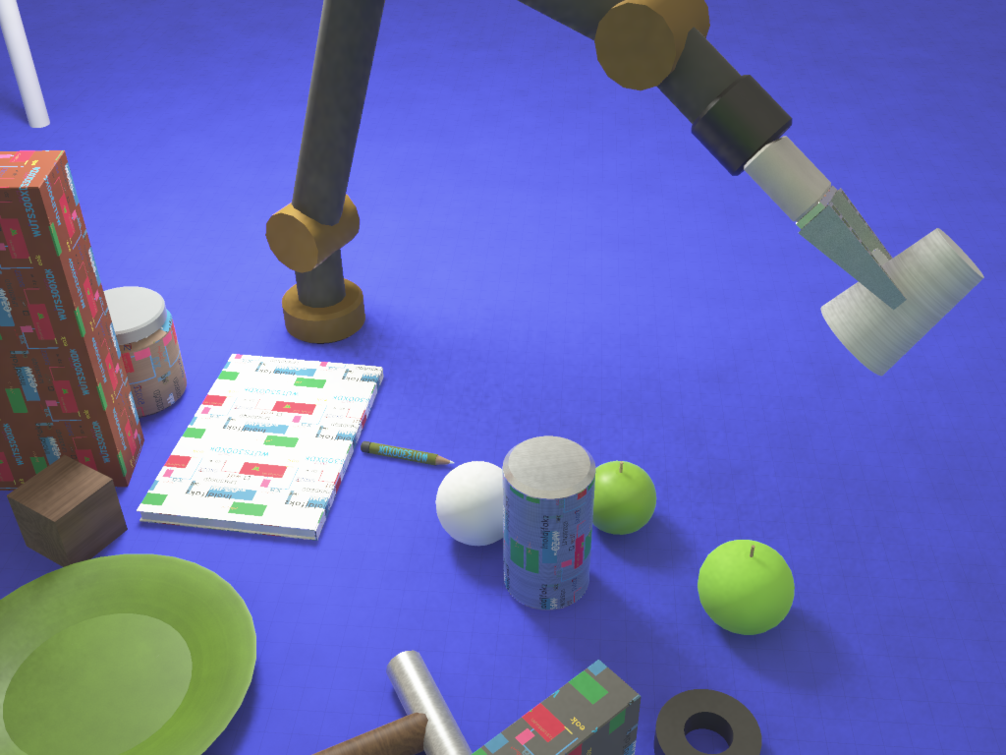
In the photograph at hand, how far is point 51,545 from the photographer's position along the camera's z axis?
2.719 ft

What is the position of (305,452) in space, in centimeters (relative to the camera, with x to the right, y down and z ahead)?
(-17.3, 6.6, 92.9)

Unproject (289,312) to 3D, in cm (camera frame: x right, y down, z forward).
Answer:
(-21.5, -6.6, 107.2)

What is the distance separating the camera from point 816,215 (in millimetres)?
730

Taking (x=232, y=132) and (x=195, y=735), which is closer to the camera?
(x=195, y=735)

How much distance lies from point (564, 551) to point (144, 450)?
1.365 ft

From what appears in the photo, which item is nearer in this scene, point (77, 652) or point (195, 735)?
point (195, 735)

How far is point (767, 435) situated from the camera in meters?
0.962

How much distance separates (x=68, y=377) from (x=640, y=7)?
0.520 meters

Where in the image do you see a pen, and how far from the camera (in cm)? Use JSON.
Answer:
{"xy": [403, 453], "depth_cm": 93.3}

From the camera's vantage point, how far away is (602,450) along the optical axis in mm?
947

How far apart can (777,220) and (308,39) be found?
921 millimetres

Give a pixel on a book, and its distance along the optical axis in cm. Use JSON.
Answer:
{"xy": [265, 447], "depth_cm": 93.5}

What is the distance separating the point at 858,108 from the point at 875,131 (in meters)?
0.079

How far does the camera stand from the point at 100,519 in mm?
842

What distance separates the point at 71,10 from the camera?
1933 mm

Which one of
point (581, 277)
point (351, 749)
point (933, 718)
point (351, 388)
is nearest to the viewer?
point (351, 749)

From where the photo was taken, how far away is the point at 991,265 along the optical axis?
3.917 ft

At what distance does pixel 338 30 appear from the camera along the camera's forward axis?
87.1cm
